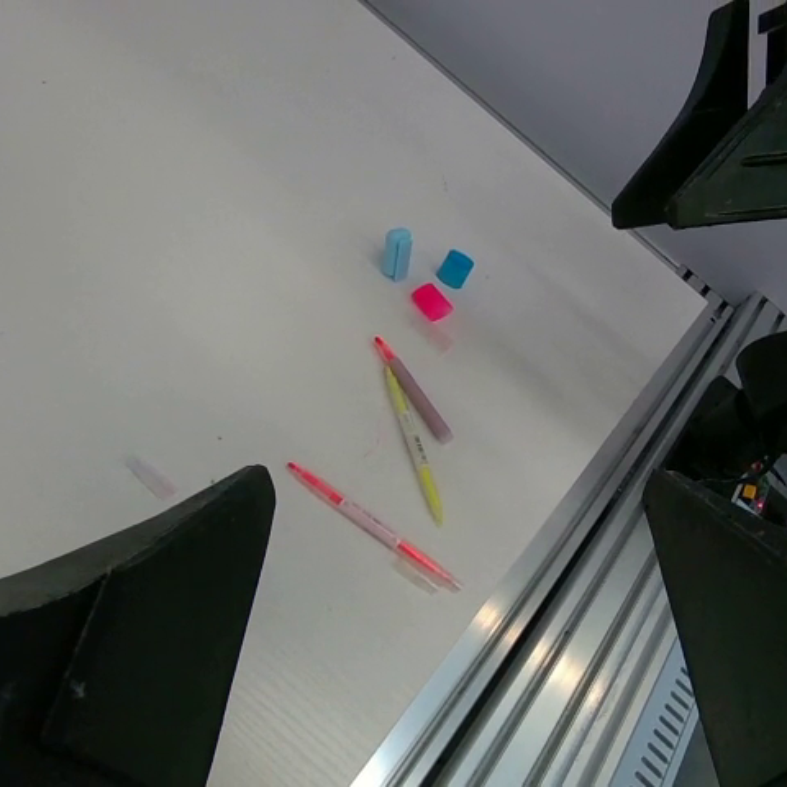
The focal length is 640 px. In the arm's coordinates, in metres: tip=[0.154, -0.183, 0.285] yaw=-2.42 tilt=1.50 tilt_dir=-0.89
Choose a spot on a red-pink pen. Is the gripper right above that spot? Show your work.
Red-pink pen: at (358, 515)
Going straight down, the gripper lands at: (268, 699)
Gap right in the picture ~ 0.037 m
Gap up in the picture ~ 0.118 m
Picture right, in the arm's axes = (cos(yaw), sin(yaw)) = (cos(-2.42), sin(-2.42)) = (-0.751, -0.661)
Picture up, in the arm's axes = (-sin(yaw), cos(yaw)) = (0.661, -0.751)
Move = gap right * picture right + gap up * picture up = 0.037 * (-0.751, -0.661) + 0.118 * (0.661, -0.751) = (0.050, -0.113) m
Goal = tip + move = (0.154, -0.183) + (0.050, -0.113) = (0.204, -0.296) m
Distance to move = sqrt(0.050**2 + (-0.113)**2) = 0.124 m
Lined up (within 0.02 m)? 0.124 >= 0.02, so no
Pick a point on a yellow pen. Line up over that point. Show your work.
Yellow pen: at (415, 450)
Going straight down, the gripper lands at: (268, 699)
Gap right in the picture ~ 0.077 m
Gap up in the picture ~ 0.181 m
Picture right, in the arm's axes = (cos(yaw), sin(yaw)) = (cos(-2.42), sin(-2.42)) = (-0.751, -0.661)
Picture up, in the arm's axes = (-sin(yaw), cos(yaw)) = (0.661, -0.751)
Move = gap right * picture right + gap up * picture up = 0.077 * (-0.751, -0.661) + 0.181 * (0.661, -0.751) = (0.062, -0.187) m
Goal = tip + move = (0.154, -0.183) + (0.062, -0.187) = (0.216, -0.370) m
Distance to move = sqrt(0.062**2 + (-0.187)**2) = 0.197 m
Lined up before the move (within 0.02 m)? 0.197 >= 0.02, so no
